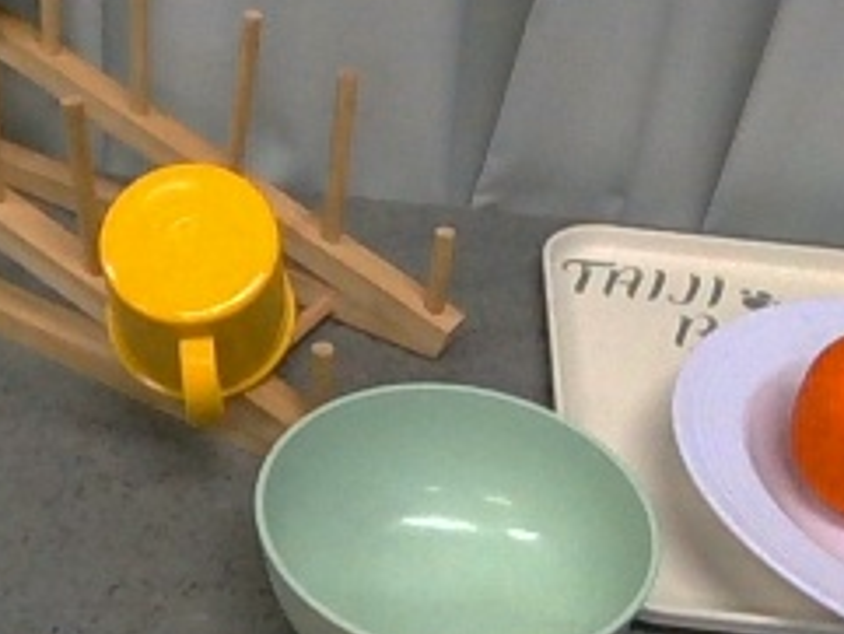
the yellow mug width, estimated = 65 millimeters
the yellow mug len = 94 millimeters
the yellow mug range from camera = 516 millimeters
